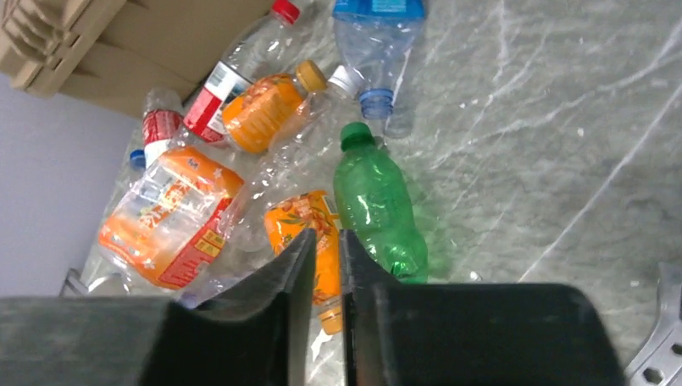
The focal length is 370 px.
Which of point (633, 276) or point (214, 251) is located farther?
point (214, 251)

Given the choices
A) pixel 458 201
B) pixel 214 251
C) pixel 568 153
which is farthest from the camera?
pixel 214 251

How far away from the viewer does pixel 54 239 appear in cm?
61.5

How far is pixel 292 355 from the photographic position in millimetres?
90

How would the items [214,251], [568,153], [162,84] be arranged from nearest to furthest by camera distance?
[568,153] → [214,251] → [162,84]

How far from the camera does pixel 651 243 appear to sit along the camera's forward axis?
22.8 cm

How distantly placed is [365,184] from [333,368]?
168 mm

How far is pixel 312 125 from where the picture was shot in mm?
386

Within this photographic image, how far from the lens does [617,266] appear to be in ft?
0.770

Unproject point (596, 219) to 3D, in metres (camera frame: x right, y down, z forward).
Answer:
(0.173, 0.018, 0.246)

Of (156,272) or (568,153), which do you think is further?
(156,272)

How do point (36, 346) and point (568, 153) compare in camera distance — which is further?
point (568, 153)

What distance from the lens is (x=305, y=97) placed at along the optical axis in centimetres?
38.6

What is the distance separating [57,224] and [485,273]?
67.6cm

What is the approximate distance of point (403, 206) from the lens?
282mm

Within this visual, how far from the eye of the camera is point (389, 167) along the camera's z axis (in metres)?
0.302

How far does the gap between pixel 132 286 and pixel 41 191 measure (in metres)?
0.283

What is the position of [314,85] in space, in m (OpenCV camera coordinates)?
(-0.027, -0.111, 0.379)

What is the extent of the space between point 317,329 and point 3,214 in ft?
1.797

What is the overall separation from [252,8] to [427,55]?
26.1 cm

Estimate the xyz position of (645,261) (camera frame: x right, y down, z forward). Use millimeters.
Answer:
(191, 43, 227)

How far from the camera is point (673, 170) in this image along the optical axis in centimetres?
23.1

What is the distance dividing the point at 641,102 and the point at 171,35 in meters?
0.495
